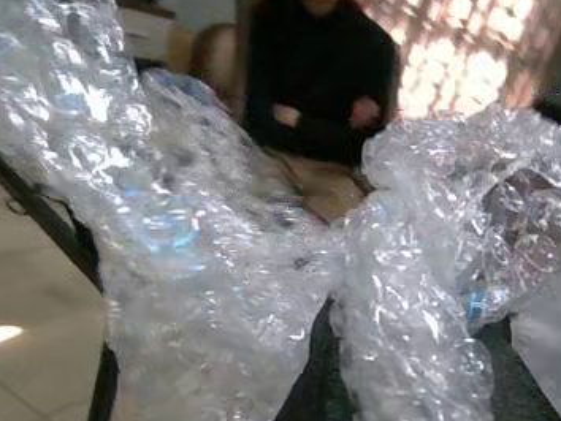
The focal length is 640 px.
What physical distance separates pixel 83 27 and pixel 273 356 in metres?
0.066

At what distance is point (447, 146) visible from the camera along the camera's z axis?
0.321 ft

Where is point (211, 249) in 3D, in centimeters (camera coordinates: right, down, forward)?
(-1.3, 0.7, 12.3)

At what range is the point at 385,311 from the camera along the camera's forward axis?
7.2cm

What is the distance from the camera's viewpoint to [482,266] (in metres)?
0.084

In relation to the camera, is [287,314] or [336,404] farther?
[287,314]

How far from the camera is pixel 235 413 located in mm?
115

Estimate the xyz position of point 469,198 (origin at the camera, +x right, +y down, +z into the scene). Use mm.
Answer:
(28, -2, 92)

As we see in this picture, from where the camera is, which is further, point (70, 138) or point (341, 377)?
point (70, 138)

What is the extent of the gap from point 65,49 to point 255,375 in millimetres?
65

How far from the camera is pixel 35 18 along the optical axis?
12.0 cm

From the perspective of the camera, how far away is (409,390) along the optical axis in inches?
2.47

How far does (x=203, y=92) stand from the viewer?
13.6 cm

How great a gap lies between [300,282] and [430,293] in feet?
0.143

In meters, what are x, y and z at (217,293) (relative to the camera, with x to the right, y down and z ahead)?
(-0.011, 0.015, 0.118)

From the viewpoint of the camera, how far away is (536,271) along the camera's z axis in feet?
0.303

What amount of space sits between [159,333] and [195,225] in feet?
0.070

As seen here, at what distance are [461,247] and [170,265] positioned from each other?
0.057m

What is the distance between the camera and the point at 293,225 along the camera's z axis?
12.9 centimetres

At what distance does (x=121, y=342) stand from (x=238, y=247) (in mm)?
29

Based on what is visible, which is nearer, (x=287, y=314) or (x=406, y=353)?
(x=406, y=353)
